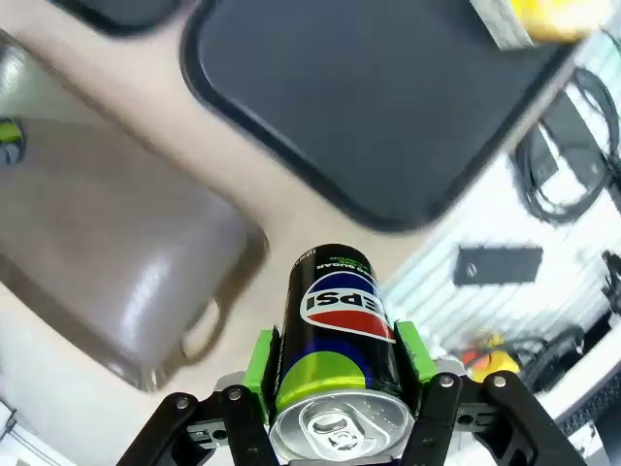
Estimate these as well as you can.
1. At what distance from the camera does the black Pepsi can appear? In millimeters, please. A rough figure will do. Just the number.
110
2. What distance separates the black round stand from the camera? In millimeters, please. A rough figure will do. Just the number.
Can't see any black round stand.
3. Compute the depth of pixel (336, 282) in camera coordinates. In millimeters, please. A rough figure will do. Just the number.
158
